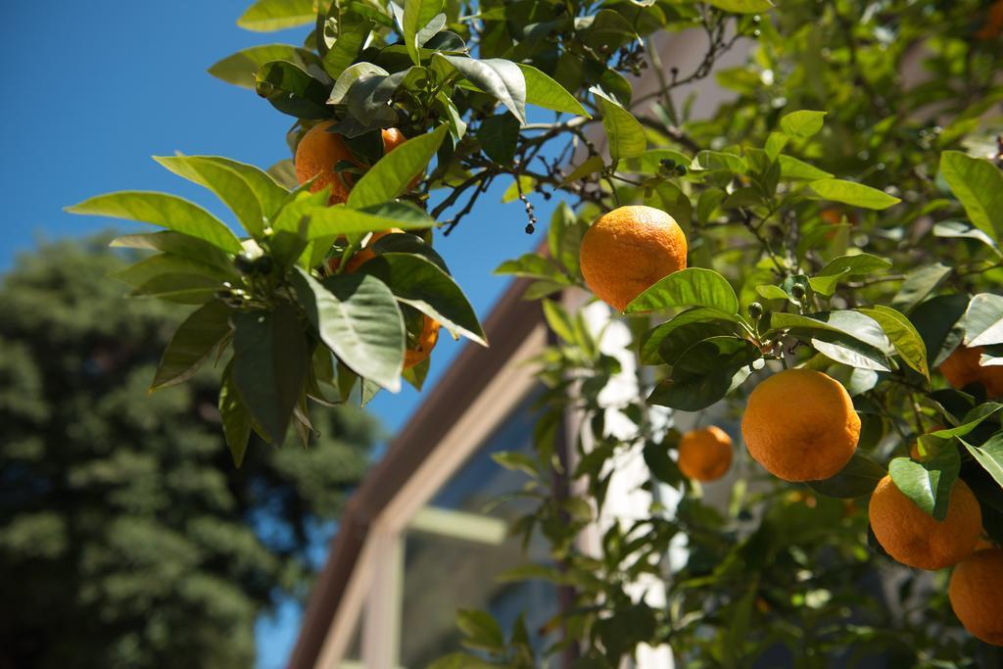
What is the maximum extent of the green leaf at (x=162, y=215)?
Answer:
Around 0.105 m, longest side.
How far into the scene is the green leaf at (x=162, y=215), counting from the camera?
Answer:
About 0.723 m.
